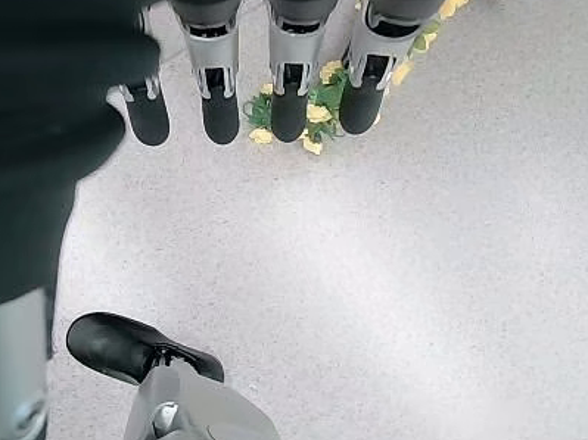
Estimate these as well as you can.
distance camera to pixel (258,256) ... 59.2 centimeters
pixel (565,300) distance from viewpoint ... 67.1 centimeters
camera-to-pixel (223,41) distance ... 14.8 centimeters
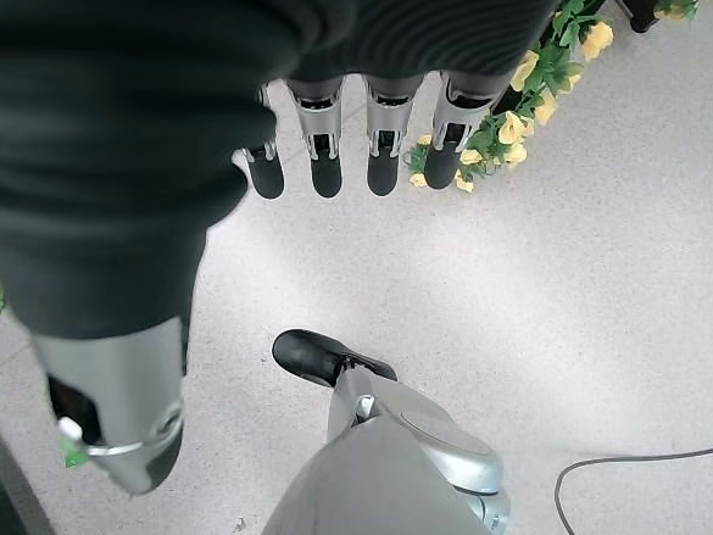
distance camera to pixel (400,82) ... 11.9 centimeters
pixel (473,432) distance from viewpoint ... 55.7 centimeters
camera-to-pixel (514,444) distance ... 55.5 centimeters
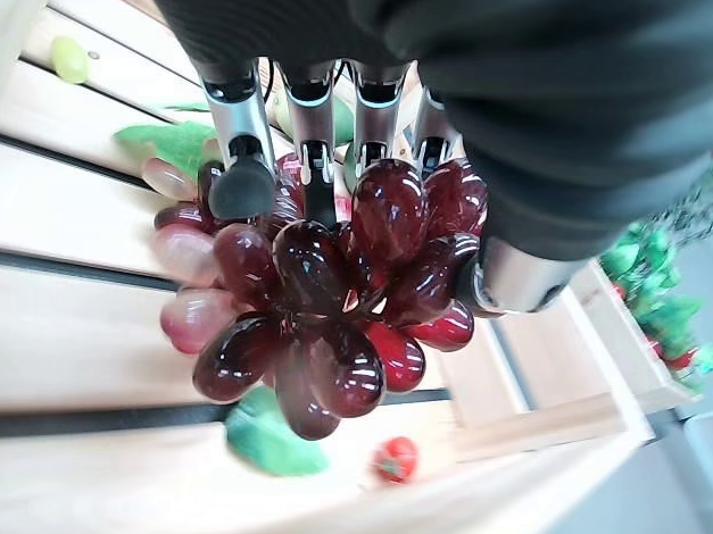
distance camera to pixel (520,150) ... 5.6 centimeters
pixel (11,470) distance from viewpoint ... 13.4 centimeters
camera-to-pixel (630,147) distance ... 4.8 centimeters
